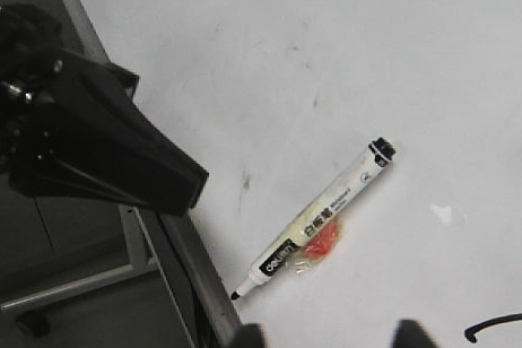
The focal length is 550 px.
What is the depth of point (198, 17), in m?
0.47
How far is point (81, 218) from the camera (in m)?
1.20
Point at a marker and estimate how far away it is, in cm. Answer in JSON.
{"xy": [373, 161], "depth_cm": 30.5}
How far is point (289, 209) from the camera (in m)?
0.36
